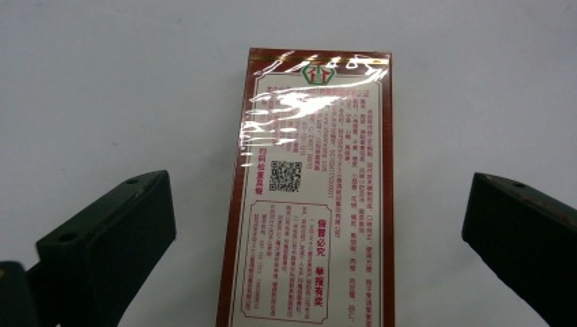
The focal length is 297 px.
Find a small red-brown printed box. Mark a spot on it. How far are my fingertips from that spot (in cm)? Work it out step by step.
Where the fingertips would meet: at (314, 183), depth ≈ 11.4 cm
Small red-brown printed box: at (313, 197), depth ≈ 10.7 cm
Forward = object depth − fingertip depth = 10.7 − 11.4 = -0.7 cm
Right of the fingertips ≈ -0.1 cm
Down from the fingertips ≈ 0.5 cm
Total distance = √(forward² + right² + down²) = √((-0.7)² + (-0.1)² + 0.5²) = 0.9 cm
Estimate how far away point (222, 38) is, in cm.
15.5
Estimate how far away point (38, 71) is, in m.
0.16
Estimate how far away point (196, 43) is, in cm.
15.5
